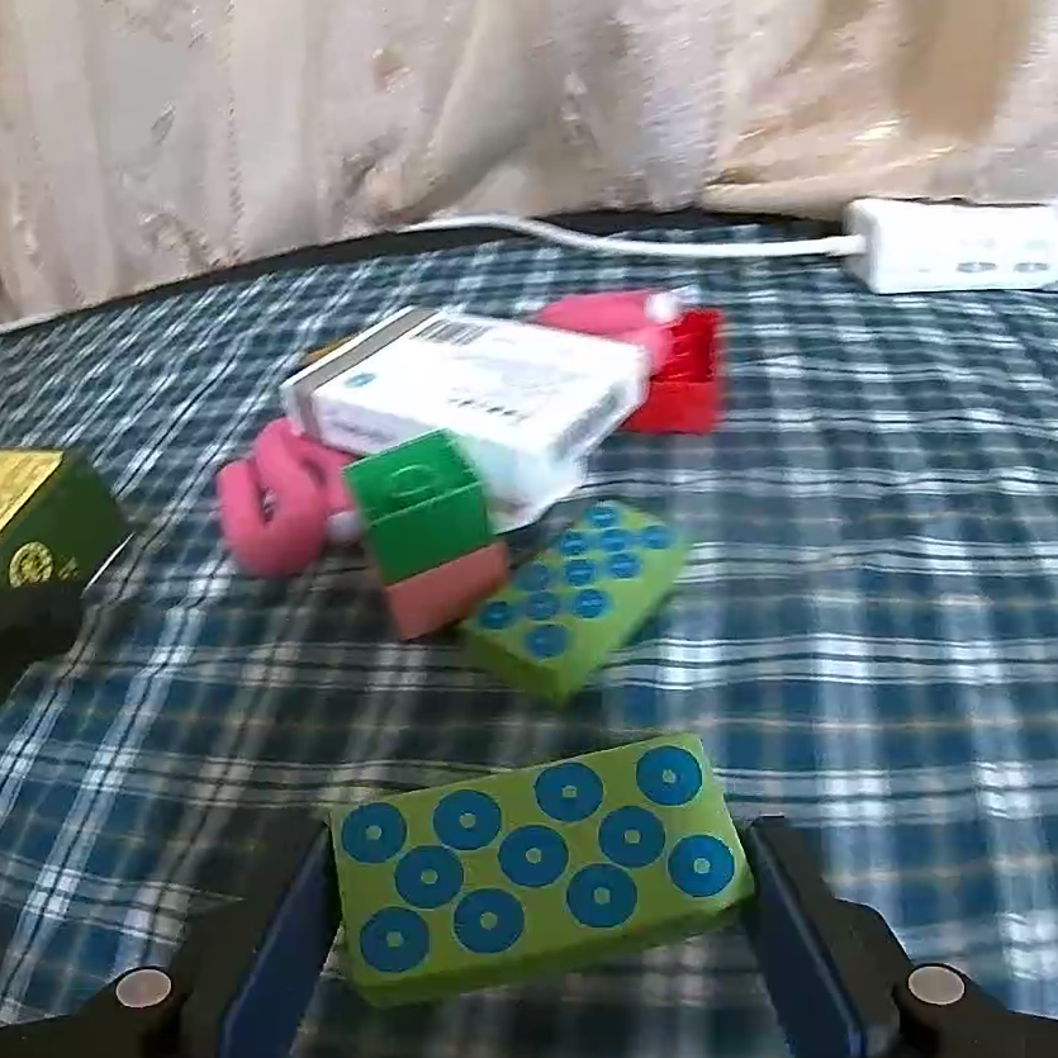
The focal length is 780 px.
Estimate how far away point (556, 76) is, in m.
0.341
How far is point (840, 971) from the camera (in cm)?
7.7
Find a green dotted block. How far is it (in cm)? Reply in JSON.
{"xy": [542, 885], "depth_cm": 10.7}
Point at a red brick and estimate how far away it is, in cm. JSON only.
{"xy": [684, 371], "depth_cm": 25.5}
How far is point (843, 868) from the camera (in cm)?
15.0
